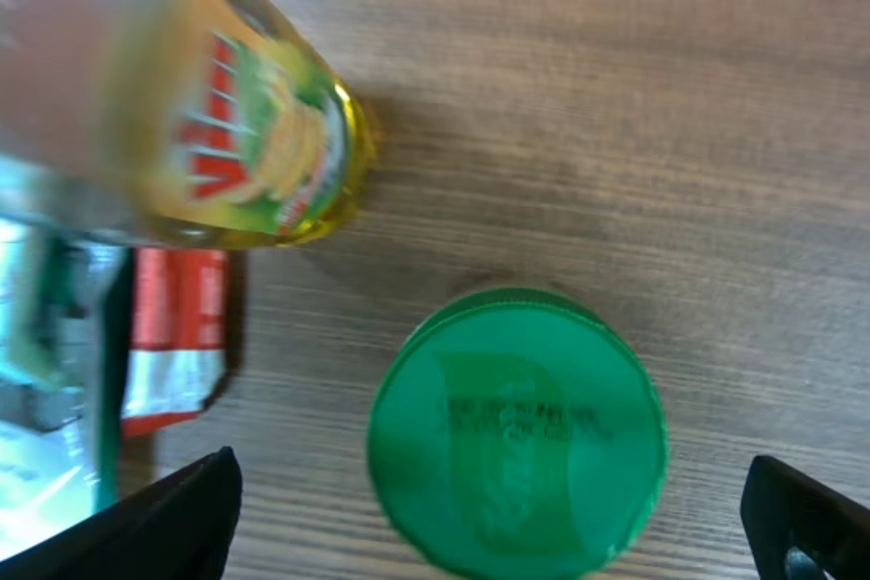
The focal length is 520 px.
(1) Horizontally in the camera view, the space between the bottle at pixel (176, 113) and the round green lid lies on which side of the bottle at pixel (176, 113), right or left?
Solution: right
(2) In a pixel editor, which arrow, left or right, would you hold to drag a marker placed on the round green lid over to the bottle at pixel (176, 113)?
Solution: left
